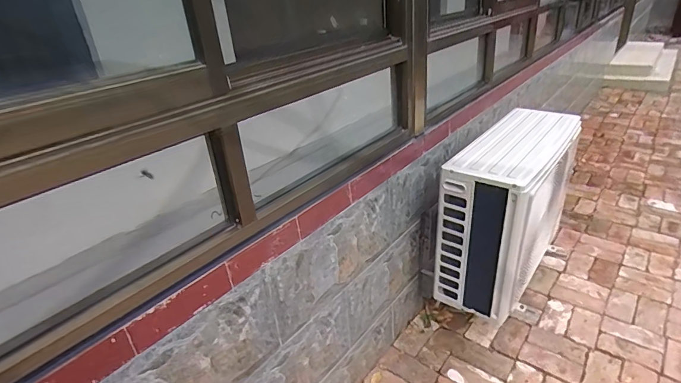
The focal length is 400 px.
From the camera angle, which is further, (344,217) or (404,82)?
(404,82)

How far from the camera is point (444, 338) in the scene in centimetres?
184.8

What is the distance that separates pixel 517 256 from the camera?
143.4cm

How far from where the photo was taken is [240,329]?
1040 millimetres

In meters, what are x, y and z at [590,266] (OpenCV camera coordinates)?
(1.422, 0.427, 2.267)

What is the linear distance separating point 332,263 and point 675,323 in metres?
1.73

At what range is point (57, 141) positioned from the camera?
65.2cm

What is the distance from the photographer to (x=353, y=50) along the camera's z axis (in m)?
1.21

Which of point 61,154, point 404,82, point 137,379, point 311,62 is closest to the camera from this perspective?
point 61,154

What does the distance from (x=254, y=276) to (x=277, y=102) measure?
441 millimetres

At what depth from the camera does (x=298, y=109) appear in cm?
107.7

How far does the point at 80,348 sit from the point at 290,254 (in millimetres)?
517

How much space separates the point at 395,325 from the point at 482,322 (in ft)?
1.39

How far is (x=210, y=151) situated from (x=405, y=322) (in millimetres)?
1377

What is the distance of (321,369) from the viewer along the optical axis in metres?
1.41

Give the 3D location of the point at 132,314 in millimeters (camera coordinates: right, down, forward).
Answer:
(-416, 247, 798)

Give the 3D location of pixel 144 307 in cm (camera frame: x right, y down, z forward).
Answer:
(-39.9, 23.6, 81.1)

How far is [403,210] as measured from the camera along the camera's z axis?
1.60 m

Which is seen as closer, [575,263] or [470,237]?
[470,237]

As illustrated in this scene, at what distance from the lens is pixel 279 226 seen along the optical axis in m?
1.07

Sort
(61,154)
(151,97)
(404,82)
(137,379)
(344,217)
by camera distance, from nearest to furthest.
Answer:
(61,154), (151,97), (137,379), (344,217), (404,82)

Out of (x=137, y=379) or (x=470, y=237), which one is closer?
(x=137, y=379)

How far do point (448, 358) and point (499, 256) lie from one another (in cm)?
61.3
